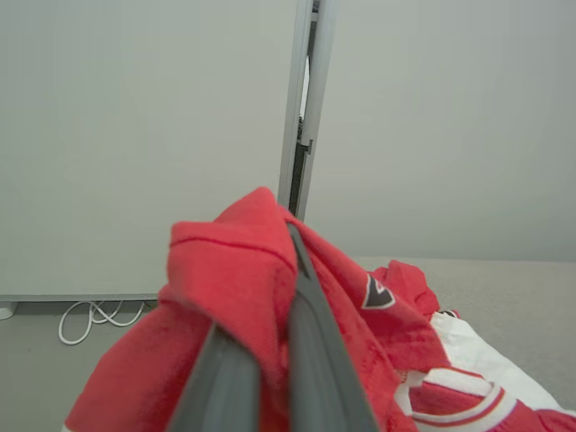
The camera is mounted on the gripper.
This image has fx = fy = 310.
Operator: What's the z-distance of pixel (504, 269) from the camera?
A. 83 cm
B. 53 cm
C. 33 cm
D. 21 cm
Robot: B
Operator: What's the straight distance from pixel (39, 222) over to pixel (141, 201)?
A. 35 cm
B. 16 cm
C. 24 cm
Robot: C
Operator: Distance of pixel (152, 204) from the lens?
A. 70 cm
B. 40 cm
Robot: A
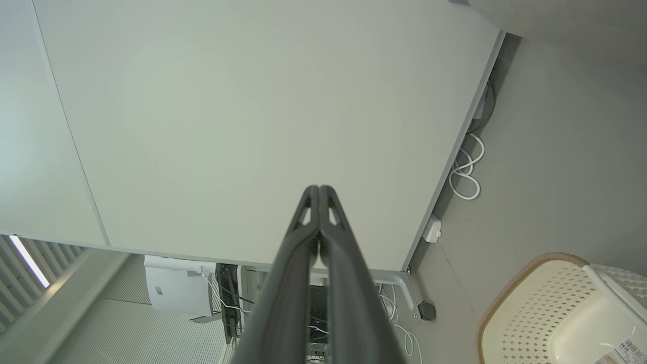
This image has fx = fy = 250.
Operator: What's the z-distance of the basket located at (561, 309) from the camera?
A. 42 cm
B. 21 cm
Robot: A
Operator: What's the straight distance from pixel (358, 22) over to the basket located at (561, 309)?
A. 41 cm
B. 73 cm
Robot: B
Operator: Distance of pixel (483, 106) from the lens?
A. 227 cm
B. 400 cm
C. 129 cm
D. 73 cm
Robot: D
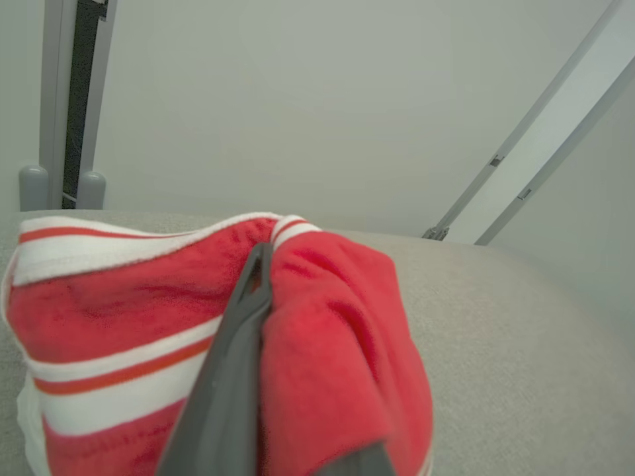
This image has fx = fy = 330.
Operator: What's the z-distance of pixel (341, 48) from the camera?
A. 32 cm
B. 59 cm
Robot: B
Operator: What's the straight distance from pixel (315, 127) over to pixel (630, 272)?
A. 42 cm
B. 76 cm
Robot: B
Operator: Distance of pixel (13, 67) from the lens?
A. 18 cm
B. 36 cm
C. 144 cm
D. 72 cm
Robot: B
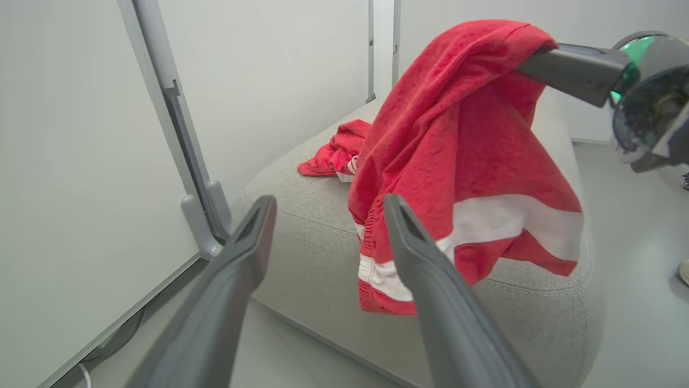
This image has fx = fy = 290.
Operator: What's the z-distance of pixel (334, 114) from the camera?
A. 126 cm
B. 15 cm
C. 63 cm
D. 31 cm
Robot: A
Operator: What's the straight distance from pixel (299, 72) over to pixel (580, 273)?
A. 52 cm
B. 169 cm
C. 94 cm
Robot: C
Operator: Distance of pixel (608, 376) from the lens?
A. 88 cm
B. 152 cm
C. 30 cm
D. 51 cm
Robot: D
